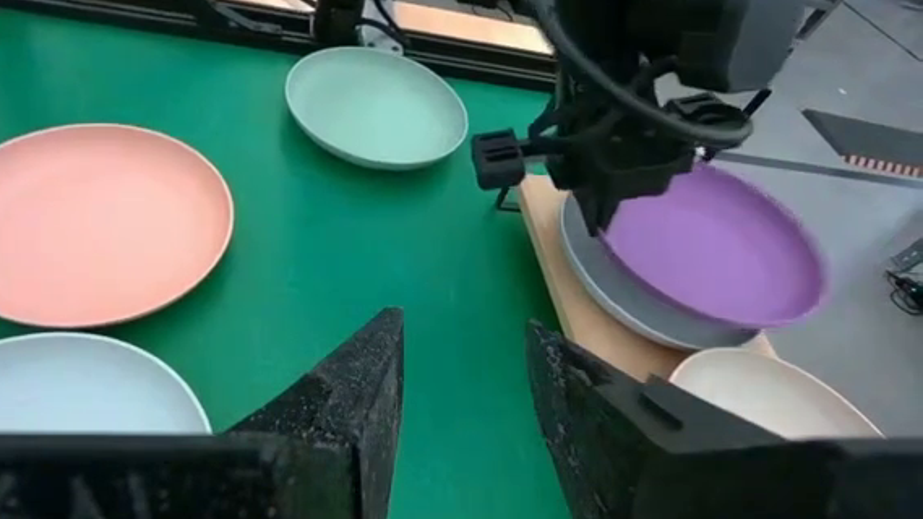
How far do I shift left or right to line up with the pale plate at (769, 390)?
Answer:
right by 242 mm
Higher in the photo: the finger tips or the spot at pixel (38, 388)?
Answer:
the finger tips
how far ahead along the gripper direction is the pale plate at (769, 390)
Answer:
approximately 206 mm
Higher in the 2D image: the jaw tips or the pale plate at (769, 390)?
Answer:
the jaw tips
